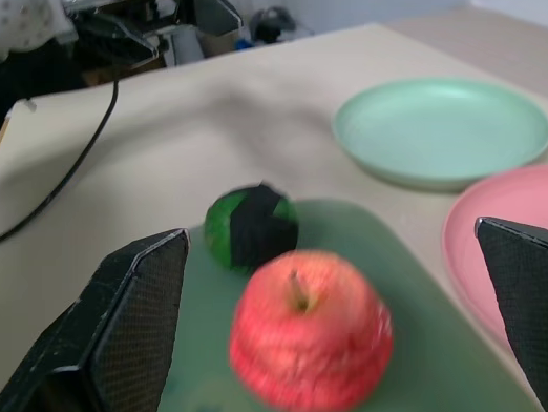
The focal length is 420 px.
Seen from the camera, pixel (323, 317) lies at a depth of 7.1 in.
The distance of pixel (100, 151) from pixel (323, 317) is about 15.0 in.
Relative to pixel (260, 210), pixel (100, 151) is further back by 8.3 in.
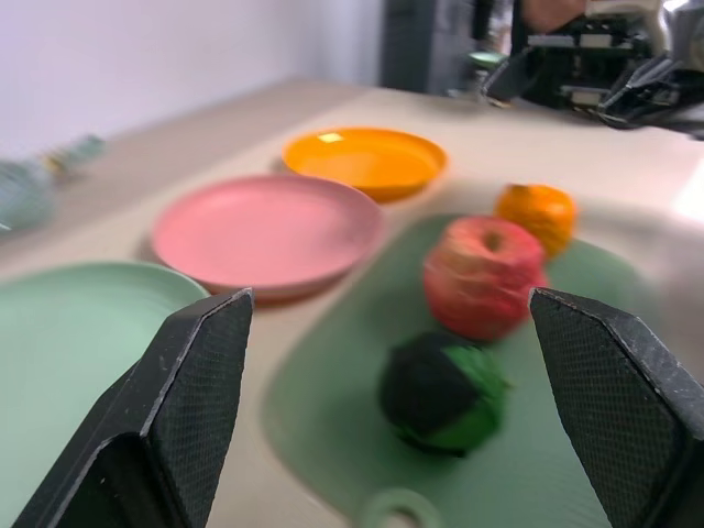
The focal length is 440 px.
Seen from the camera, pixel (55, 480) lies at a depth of 2.1 in.
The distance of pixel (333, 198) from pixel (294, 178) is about 1.9 in.
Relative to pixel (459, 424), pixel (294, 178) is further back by 9.8 in.
